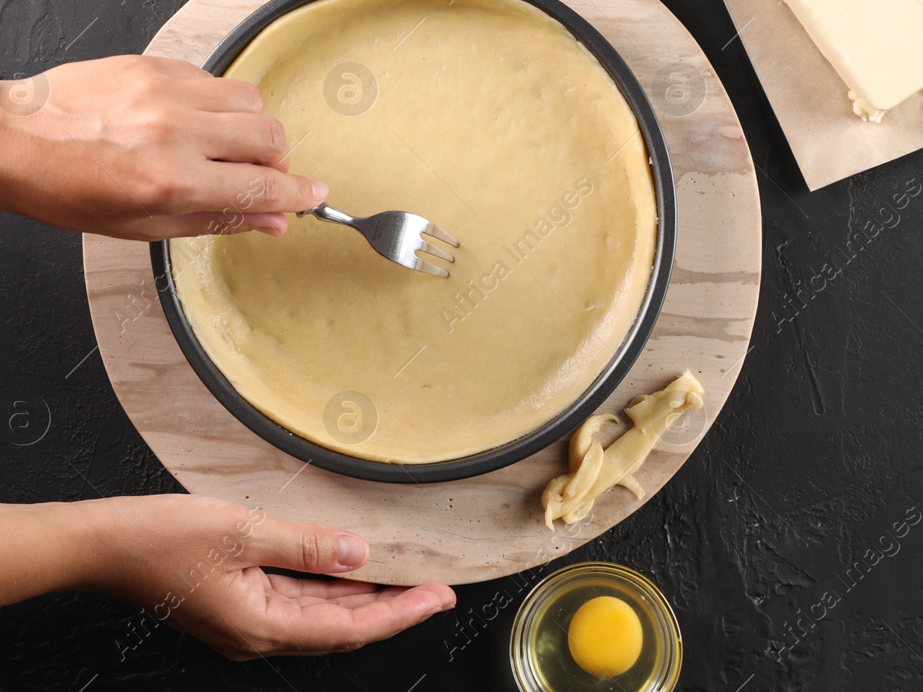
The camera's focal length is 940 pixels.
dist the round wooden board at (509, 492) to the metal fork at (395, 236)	6 inches
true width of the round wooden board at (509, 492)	13 inches
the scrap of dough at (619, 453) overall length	4 inches
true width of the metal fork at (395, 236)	1 inch
